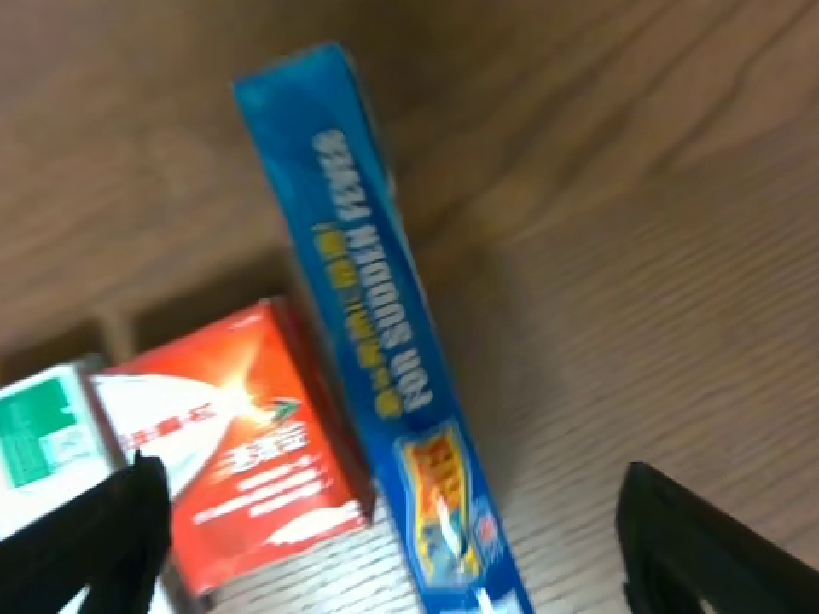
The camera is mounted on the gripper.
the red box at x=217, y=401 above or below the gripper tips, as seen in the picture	above
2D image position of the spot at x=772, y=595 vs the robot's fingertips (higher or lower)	lower
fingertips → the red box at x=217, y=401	10.8 cm
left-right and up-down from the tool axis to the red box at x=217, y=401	left: 5.9 cm, then down: 3.6 cm
